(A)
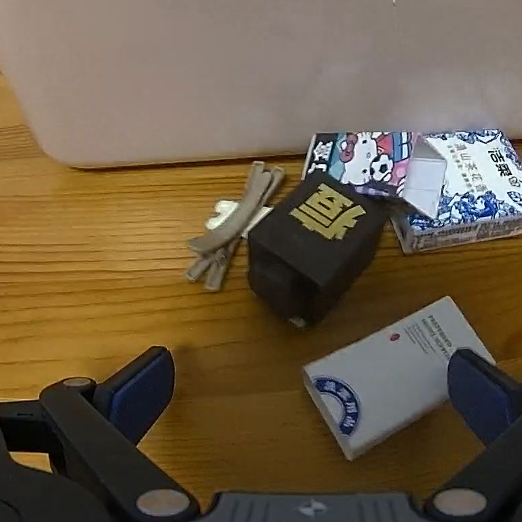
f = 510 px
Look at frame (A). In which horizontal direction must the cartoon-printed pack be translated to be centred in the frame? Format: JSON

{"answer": "left"}

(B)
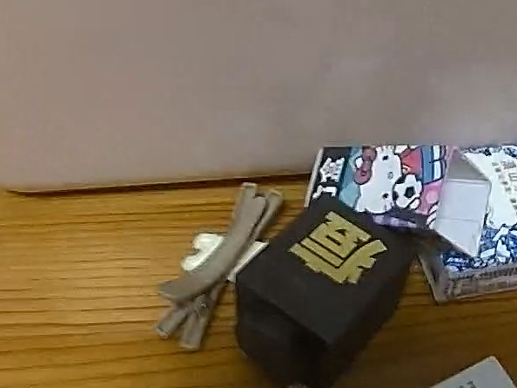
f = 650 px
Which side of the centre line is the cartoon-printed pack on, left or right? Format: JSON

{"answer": "right"}

